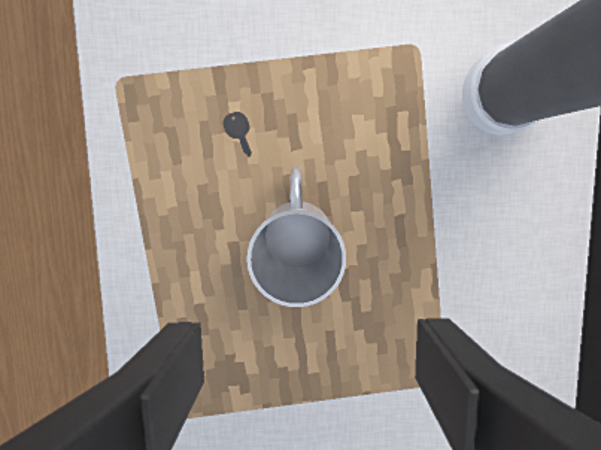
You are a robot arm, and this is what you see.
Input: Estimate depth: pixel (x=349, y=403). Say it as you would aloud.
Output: Thirty-nine centimetres
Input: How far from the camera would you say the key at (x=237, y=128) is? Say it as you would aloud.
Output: Thirty-four centimetres
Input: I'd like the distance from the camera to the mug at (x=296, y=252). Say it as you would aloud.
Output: Thirty-six centimetres
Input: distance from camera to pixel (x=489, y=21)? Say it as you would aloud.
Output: Thirty-three centimetres
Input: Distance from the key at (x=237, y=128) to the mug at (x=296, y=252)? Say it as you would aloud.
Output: Fifteen centimetres
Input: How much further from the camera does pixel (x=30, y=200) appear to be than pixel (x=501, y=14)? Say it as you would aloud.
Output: Ninety-six centimetres
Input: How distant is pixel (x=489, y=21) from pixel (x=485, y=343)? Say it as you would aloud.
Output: Thirty-six centimetres
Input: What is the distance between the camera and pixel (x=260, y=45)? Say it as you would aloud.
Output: Thirty-three centimetres
